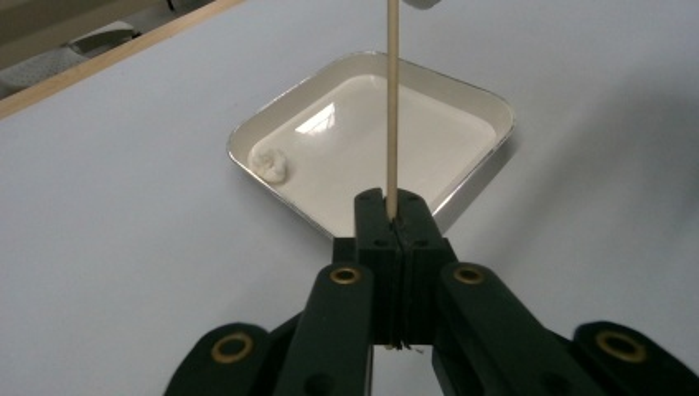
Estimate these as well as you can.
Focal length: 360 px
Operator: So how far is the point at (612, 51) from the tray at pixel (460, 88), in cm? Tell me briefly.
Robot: Approximately 14cm.
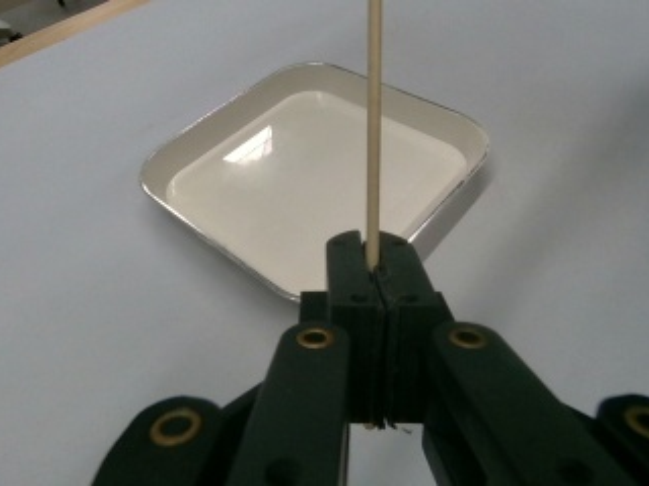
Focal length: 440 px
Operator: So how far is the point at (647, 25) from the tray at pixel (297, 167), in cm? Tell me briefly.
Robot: Approximately 30cm.
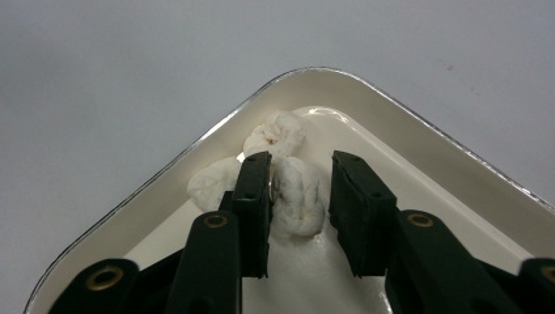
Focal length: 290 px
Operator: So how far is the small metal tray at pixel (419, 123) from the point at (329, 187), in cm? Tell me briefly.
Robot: Approximately 4cm.
